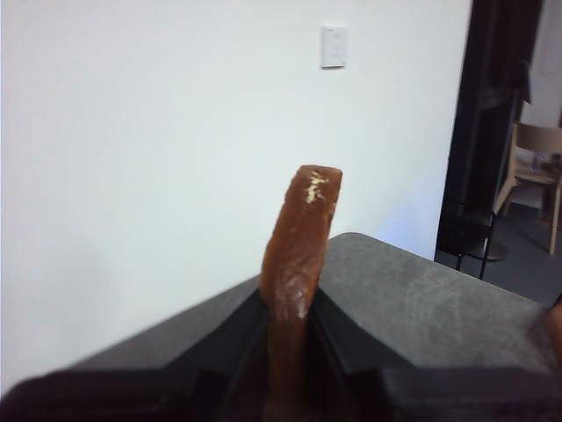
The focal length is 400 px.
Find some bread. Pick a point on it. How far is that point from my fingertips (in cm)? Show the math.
Where the fingertips would meet: pixel (287, 291), depth ≈ 13.3 cm
Bread: pixel (303, 221), depth ≈ 10.9 cm
Ahead = object depth - fingertip depth = 10.9 - 13.3 = -2.4 cm
Right of the fingertips ≈ 0.4 cm
Down from the fingertips ≈ -2.4 cm
Total distance = sqrt(ahead^2 + right^2 + down^2) = sqrt((-2.4)^2 + 0.4^2 + (-2.4)^2) = 3.4 cm
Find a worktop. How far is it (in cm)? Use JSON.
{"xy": [421, 300], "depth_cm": 89.3}
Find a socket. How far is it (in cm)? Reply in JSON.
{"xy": [334, 45], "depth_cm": 94.6}
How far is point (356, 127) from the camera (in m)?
1.103
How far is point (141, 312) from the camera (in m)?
0.788
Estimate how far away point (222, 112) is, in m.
0.778
